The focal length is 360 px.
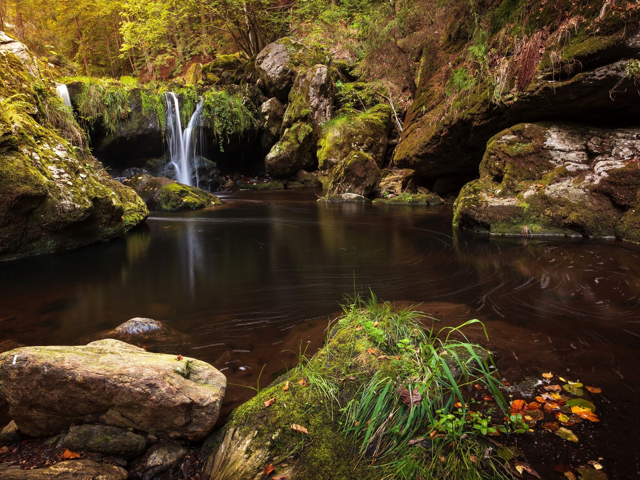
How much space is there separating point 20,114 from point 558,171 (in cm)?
1116

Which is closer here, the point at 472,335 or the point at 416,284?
the point at 472,335

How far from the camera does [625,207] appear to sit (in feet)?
22.2

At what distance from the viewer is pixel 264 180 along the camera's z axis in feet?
70.2

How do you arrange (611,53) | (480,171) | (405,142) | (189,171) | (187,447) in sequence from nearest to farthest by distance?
(187,447), (611,53), (480,171), (405,142), (189,171)

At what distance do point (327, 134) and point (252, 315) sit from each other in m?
14.3

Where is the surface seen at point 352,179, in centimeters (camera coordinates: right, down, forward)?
(132, -242, 1434)

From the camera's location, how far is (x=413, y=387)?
2018 millimetres

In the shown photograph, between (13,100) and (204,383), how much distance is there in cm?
857

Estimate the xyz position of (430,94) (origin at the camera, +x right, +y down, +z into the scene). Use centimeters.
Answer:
(359, -472, 1165)

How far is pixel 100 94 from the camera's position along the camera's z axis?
15538mm

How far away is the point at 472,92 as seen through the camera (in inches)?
357

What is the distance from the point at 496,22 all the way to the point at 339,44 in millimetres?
13040

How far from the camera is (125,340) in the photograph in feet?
11.0

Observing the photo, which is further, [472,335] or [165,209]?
[165,209]

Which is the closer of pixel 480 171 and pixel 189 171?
pixel 480 171

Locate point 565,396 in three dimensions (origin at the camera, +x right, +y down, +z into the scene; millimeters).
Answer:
(1537, 978, 2247)

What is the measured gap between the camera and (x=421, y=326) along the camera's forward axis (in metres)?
3.11

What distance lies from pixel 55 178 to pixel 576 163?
34.6ft

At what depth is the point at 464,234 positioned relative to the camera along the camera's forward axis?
798 cm

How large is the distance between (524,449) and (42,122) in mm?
10397

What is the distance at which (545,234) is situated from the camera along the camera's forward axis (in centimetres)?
745

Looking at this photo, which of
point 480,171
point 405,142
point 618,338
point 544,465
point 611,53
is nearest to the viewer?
point 544,465
